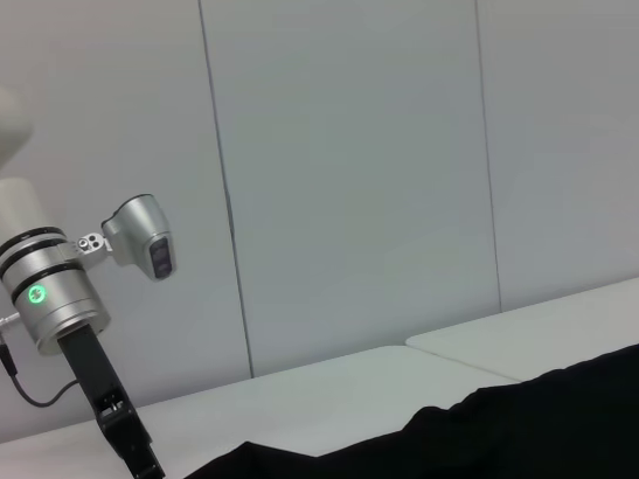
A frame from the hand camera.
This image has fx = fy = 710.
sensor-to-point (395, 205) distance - 92.9 centimetres.
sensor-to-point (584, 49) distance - 103.4 centimetres.
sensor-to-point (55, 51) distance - 74.8 centimetres.
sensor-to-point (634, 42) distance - 107.0 centimetres.
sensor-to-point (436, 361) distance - 81.7 centimetres.
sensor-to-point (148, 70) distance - 78.7 centimetres.
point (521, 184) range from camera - 101.2 centimetres.
